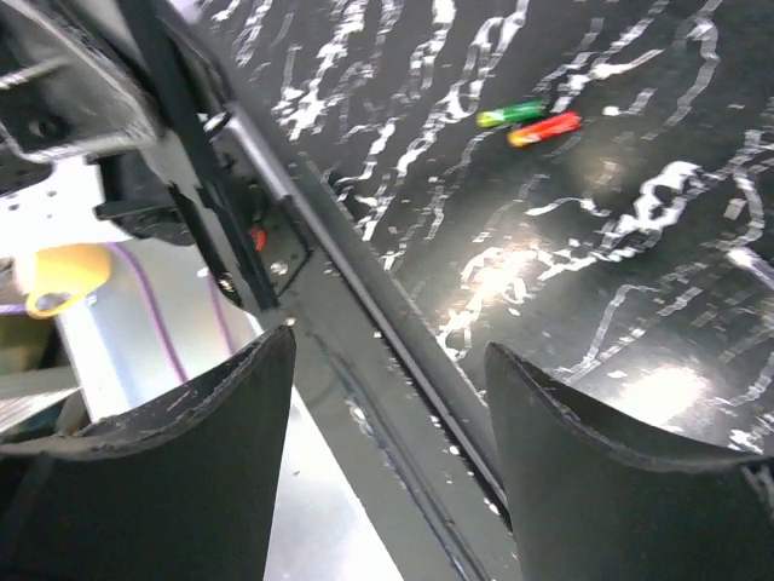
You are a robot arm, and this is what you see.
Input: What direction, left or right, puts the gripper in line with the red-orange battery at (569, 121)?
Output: right
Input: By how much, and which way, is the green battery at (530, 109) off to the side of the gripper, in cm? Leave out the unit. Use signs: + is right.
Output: +9.5
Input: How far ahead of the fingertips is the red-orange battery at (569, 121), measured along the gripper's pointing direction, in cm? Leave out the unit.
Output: 19.6
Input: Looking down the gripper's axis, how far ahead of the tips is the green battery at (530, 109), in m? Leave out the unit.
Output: 0.215
